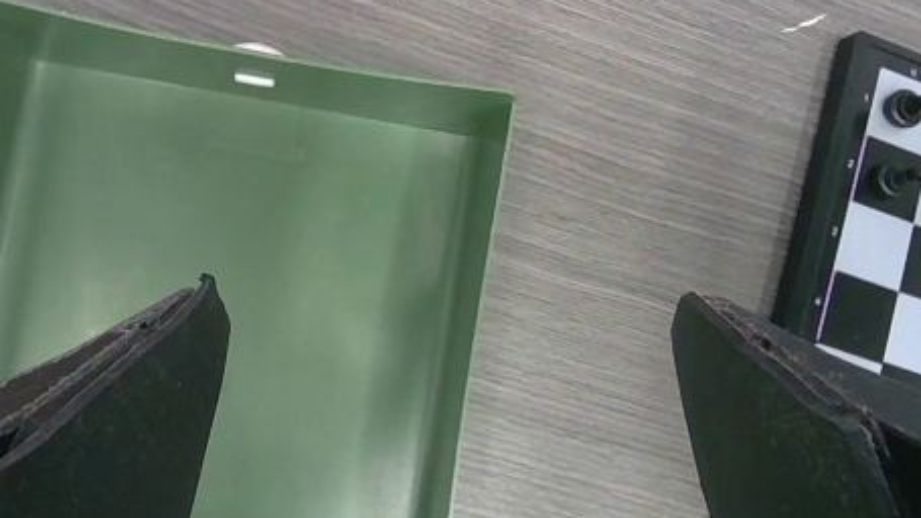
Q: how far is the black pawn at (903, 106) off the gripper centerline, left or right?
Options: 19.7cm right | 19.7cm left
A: 19.7cm right
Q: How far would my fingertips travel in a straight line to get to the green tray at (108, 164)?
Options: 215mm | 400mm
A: 215mm
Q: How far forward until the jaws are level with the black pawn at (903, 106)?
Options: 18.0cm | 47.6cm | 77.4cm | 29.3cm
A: 18.0cm
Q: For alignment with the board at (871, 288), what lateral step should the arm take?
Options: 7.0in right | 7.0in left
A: 7.0in right
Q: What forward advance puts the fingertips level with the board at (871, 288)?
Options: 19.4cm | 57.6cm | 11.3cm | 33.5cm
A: 11.3cm
